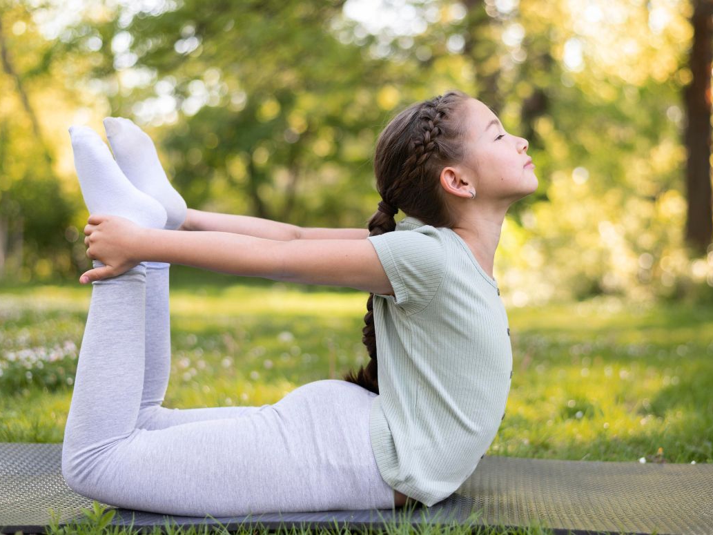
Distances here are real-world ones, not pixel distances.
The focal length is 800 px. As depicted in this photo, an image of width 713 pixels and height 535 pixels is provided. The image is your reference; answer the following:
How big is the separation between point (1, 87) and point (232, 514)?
2029 cm

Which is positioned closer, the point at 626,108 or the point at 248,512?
the point at 248,512

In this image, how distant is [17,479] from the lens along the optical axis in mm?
2664

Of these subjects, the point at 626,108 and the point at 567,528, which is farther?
the point at 626,108

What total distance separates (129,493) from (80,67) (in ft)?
24.7

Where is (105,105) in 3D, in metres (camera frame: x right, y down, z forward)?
(-5.56, -3.60, 17.95)

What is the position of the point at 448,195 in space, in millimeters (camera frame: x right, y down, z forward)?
(267, -207, 2294)

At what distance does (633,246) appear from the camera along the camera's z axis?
1435 cm

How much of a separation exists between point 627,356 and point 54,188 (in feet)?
50.0

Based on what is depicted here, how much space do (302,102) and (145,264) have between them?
29.3 ft

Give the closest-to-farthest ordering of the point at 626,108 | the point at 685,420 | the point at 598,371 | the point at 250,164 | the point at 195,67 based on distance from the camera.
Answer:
the point at 685,420
the point at 598,371
the point at 195,67
the point at 626,108
the point at 250,164

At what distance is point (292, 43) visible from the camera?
8.73 meters

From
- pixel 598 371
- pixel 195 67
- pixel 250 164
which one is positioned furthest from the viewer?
pixel 250 164

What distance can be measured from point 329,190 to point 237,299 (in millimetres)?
15385

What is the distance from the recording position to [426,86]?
10860 millimetres

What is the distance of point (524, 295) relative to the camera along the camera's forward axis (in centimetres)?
1418

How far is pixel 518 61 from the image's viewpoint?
11.0 metres

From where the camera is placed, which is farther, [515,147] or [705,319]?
[705,319]

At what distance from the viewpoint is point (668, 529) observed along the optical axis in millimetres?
2163

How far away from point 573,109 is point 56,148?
1517 centimetres

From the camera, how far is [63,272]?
18.2 m

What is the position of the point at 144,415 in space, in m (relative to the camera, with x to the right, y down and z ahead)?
(-0.68, 0.47, 2.58)

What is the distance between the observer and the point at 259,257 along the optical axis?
206cm
